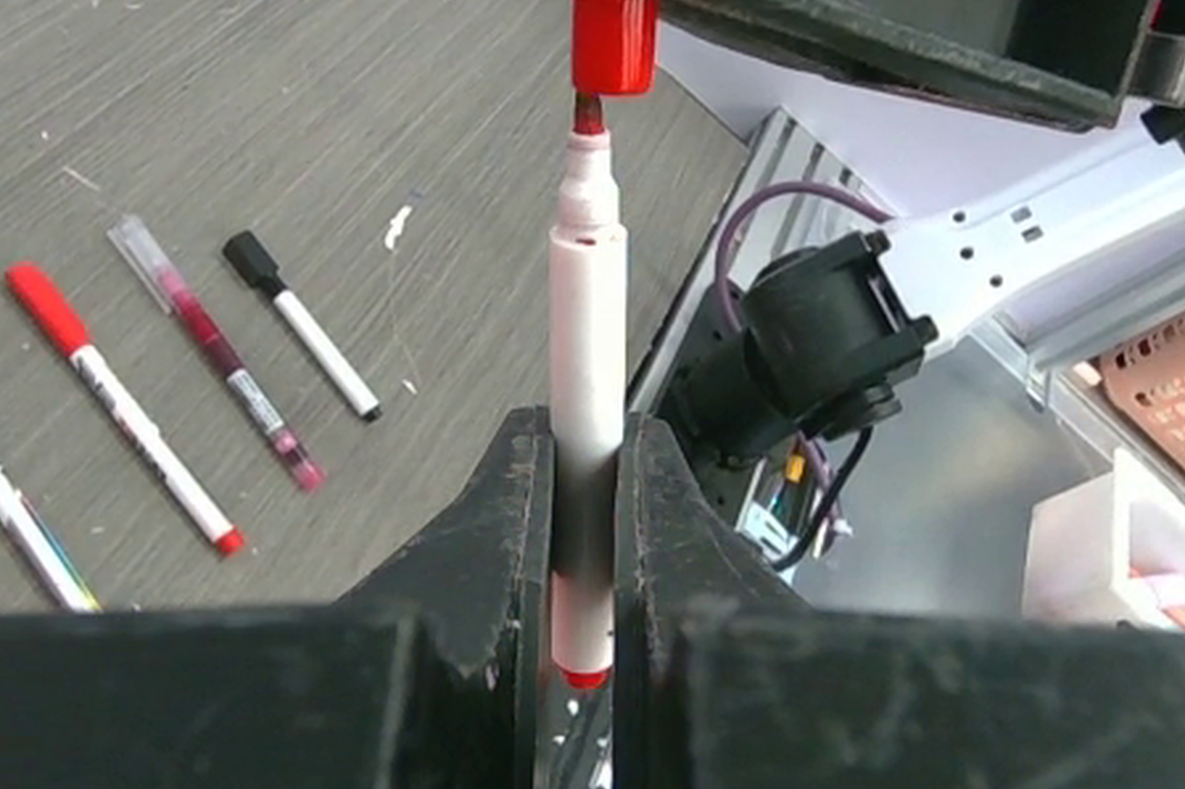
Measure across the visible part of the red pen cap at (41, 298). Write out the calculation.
Physical size ≈ 4.1 cm
Edges: (17, 267), (80, 348)
Apparent size = sqrt((80 - 17)^2 + (348 - 267)^2) = 103 px
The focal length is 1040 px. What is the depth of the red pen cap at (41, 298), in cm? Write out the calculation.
Depth = focal length * physical size / apparent size = 1040 * 4.1 / 103 = 41.4 cm
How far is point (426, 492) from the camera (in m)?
0.472
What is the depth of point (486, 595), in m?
0.083
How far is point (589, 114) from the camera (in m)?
0.114
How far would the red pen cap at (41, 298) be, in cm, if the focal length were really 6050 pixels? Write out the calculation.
Depth = focal length * physical size / apparent size = 6050 * 4.1 / 103 = 240.8 cm
